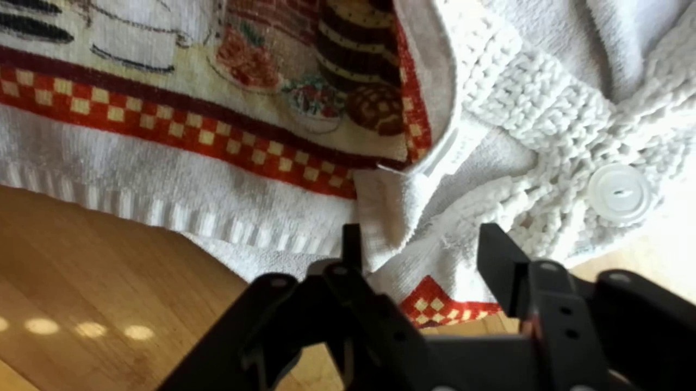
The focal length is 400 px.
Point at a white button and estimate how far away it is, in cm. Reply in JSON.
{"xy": [620, 192], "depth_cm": 22.5}
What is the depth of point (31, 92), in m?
0.176
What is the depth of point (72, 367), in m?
0.248
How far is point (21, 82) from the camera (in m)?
0.174
